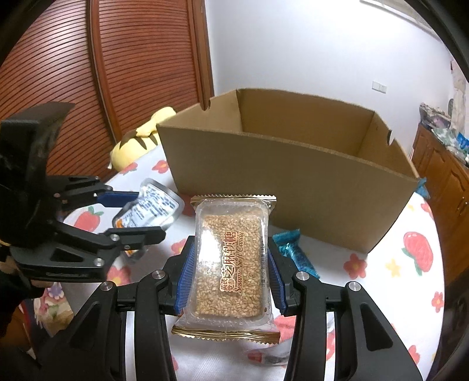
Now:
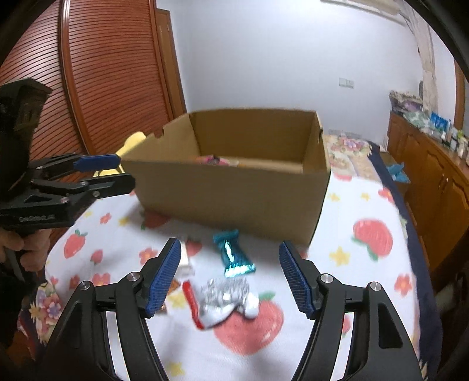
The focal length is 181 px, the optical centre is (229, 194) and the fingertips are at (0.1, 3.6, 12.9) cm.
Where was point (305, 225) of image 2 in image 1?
[376, 231]
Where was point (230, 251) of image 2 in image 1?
[292, 255]
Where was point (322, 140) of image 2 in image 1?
[395, 143]
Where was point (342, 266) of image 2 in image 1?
[395, 278]
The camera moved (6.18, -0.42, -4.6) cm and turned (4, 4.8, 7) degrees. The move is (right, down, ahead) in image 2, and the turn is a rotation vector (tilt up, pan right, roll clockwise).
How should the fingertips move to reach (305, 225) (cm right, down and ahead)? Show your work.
In image 1: (376, 231)
Lens distortion: too large to triangulate
Depth by eye: about 20.3 cm
Right of the camera: about 9.2 cm
Down from the camera: about 3.7 cm
From the fingertips = (right, down, depth) - fingertips = (9.2, 3.7, 20.3) - (0.1, 3.6, 12.9) = (9.1, 0.1, 7.4) cm
Would the fingertips close on that exact spot? no
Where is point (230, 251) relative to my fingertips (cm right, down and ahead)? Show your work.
In image 1: (292, 255)
Lens distortion: too large to triangulate
Depth by eye: about 22.7 cm
Right of the camera: about 0.1 cm
Down from the camera: about 7.4 cm
From the fingertips = (right, down, depth) - fingertips = (0.1, 7.4, 22.7) - (0.1, 3.6, 12.9) = (0.0, 3.8, 9.8) cm
Would the fingertips close on that exact spot? no
